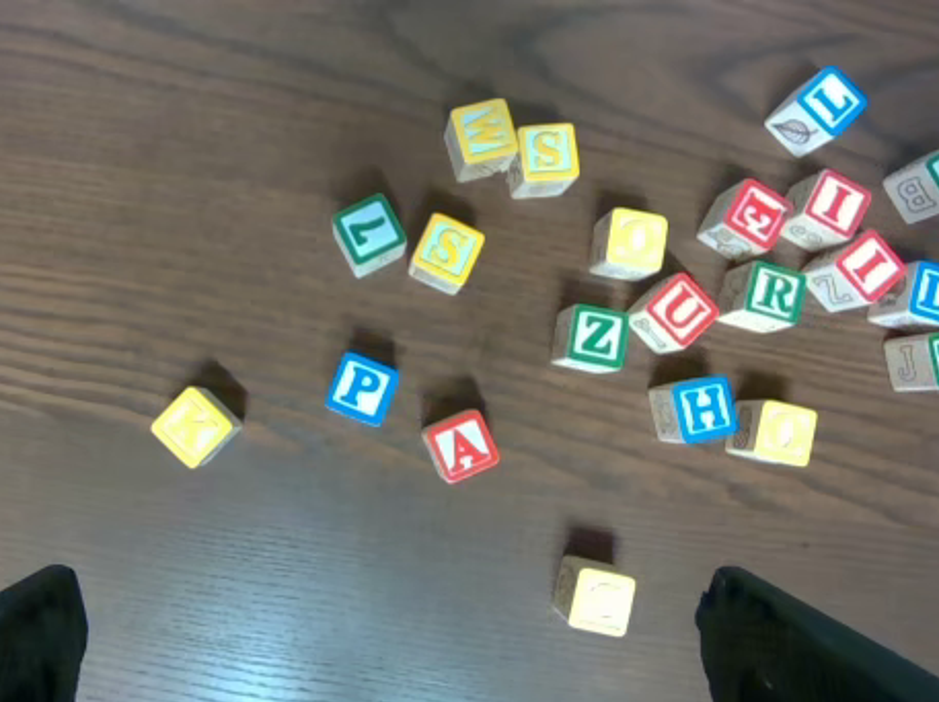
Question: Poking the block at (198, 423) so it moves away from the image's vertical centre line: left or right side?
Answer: right

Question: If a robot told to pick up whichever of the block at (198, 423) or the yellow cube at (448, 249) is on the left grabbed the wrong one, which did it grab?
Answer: the yellow cube

